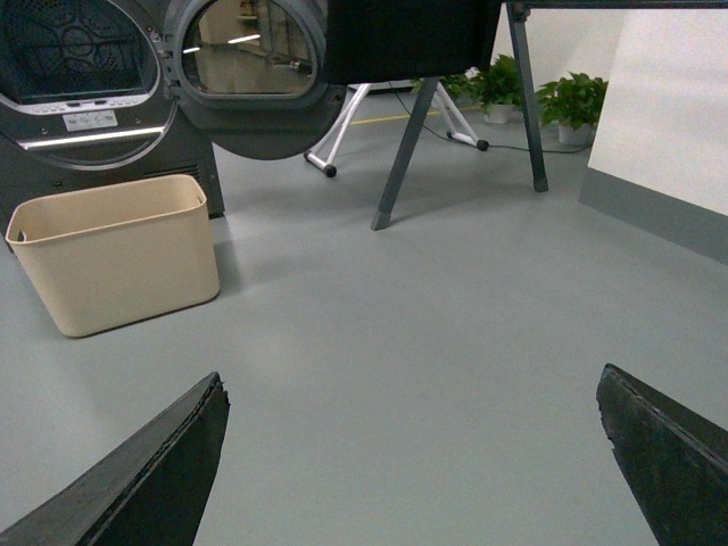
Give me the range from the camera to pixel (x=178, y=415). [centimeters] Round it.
8
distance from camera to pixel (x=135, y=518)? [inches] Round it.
3
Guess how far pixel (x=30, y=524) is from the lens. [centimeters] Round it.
6
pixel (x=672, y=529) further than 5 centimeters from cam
yes
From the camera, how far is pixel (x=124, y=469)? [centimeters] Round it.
7
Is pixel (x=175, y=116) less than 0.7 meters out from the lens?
no
